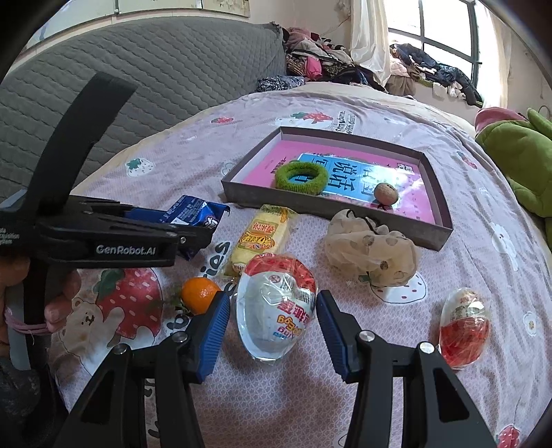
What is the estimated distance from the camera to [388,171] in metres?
0.316

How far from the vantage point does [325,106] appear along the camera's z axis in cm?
60.0

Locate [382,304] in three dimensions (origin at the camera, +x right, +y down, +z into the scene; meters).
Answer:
(0.093, 0.054, 0.159)

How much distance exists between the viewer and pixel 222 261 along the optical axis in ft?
0.706

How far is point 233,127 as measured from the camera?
1.630 feet

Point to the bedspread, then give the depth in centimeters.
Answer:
[345,396], 11.1 centimeters

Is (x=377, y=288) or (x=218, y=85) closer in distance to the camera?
(x=377, y=288)

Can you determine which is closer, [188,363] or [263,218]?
[188,363]

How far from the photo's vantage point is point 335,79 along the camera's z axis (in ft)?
4.430

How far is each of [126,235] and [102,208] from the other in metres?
0.093

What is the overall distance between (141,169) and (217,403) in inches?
18.08

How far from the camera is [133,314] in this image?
0.169m

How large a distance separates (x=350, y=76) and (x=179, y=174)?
1849 millimetres

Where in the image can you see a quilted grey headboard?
[155,65]

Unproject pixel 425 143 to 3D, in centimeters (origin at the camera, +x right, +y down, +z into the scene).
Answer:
(39.6, -25.7, 40.5)

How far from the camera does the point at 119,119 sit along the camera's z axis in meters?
0.480

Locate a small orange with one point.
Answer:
[199, 294]

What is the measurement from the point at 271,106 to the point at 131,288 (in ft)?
2.223

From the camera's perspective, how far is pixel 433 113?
30.88 inches
